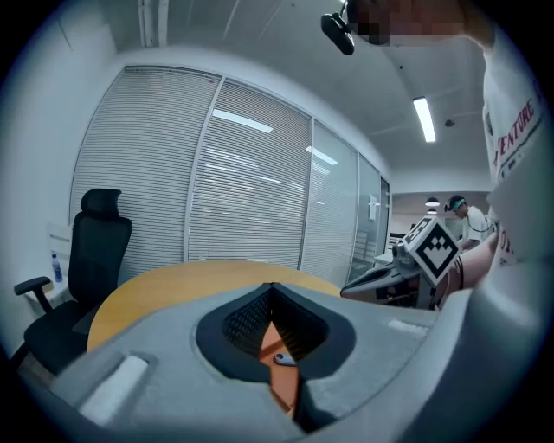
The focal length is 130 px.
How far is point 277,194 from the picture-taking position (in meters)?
1.178

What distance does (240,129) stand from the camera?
96.7cm

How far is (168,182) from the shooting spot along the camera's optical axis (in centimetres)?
75.2

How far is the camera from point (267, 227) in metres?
1.146

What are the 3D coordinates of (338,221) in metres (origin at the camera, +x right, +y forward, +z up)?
(0.818, 1.628, -0.015)

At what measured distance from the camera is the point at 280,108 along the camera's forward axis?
1133mm

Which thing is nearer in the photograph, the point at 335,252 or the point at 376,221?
the point at 335,252

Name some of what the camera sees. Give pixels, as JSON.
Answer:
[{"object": "knife", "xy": [283, 358]}, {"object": "person", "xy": [467, 220]}]

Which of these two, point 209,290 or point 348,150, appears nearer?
point 209,290

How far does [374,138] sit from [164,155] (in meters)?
3.629

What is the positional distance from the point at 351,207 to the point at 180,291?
2.072 metres

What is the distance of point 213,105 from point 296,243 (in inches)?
58.98

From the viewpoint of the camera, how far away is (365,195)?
6.596 ft

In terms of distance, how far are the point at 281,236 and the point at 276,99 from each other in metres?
1.453

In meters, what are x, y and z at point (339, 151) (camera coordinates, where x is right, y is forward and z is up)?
(0.899, 1.617, 0.965)

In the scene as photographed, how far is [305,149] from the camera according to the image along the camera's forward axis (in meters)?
1.316

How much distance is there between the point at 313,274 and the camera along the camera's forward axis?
1.463 meters

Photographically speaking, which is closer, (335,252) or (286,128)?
(286,128)
